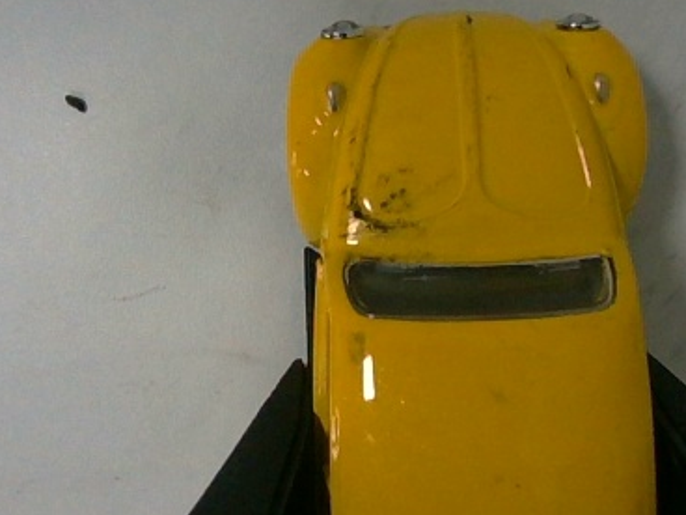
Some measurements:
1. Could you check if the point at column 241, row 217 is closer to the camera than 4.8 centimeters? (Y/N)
N
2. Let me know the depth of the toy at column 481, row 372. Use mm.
about 79 millimeters
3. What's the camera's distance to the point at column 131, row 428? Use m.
about 0.119 meters
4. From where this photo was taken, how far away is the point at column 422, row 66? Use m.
about 0.091 meters
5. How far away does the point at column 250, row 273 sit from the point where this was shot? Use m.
about 0.115 meters
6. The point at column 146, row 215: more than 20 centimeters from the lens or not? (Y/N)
N
